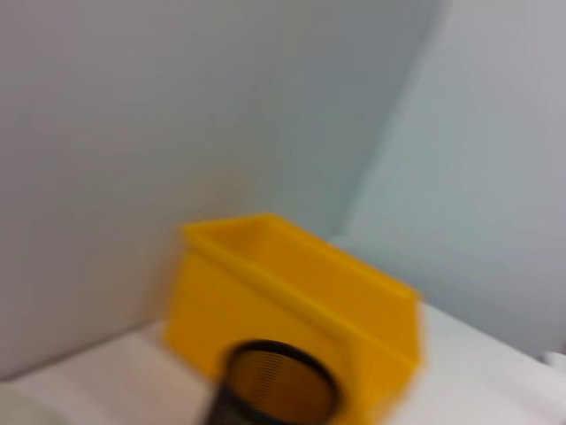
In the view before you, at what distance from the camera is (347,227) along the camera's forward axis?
2.999 ft

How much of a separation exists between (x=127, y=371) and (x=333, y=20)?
0.389 m

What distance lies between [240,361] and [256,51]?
10.25 inches

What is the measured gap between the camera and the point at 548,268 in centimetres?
84.7

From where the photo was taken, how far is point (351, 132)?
0.747 metres

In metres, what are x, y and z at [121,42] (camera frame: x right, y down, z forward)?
(-0.099, -0.109, 0.345)

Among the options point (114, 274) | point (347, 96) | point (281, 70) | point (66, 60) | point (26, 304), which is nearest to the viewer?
point (66, 60)

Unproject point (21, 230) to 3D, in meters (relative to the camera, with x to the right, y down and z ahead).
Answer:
(-0.168, 0.011, 0.357)

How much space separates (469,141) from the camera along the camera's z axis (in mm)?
832

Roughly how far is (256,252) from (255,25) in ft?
0.783

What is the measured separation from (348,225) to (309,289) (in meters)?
0.374

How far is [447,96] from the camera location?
828mm

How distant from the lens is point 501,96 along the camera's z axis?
0.804 meters

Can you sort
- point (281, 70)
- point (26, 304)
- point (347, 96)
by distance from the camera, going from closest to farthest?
point (26, 304)
point (281, 70)
point (347, 96)

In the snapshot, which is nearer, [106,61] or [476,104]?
[106,61]

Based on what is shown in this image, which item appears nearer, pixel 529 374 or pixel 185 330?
pixel 185 330

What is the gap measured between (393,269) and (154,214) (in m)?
0.547

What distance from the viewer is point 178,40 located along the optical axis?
0.383m

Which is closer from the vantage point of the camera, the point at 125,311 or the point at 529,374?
the point at 125,311

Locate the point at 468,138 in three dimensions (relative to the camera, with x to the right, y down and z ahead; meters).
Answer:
(0.293, -0.117, 0.831)

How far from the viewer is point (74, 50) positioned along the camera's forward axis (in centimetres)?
32.1

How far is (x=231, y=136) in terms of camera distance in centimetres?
49.7

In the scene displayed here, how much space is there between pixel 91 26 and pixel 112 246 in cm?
18.1
